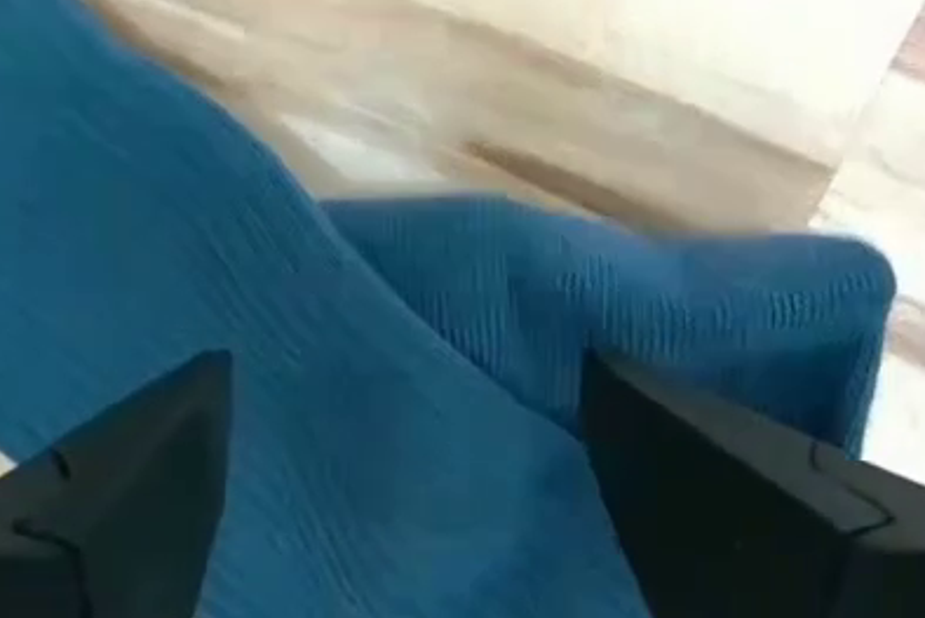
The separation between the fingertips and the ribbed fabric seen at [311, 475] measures 0.04 metres.
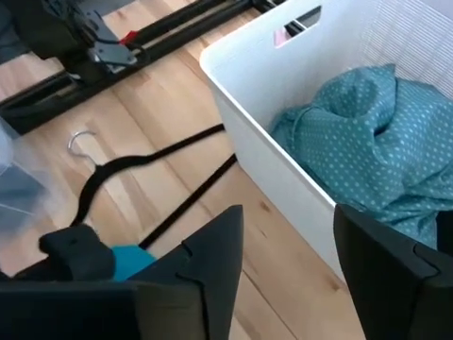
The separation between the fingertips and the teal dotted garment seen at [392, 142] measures 0.21 metres.
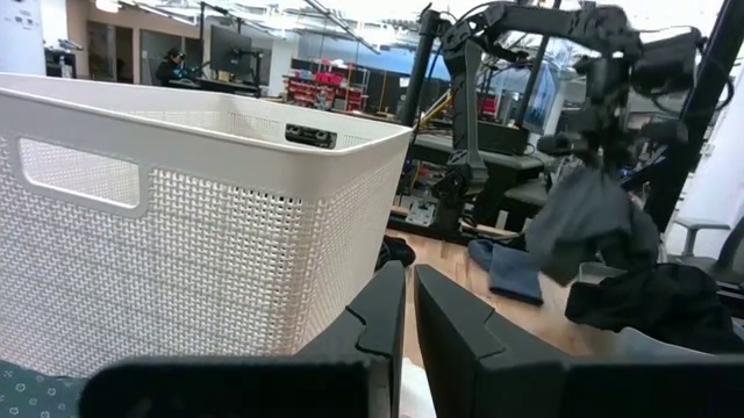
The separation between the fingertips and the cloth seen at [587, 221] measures 0.44 metres.
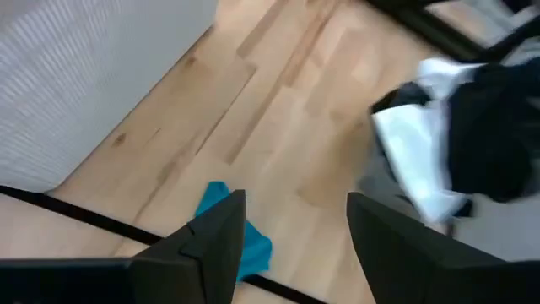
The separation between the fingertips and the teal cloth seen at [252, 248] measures 0.23 metres.
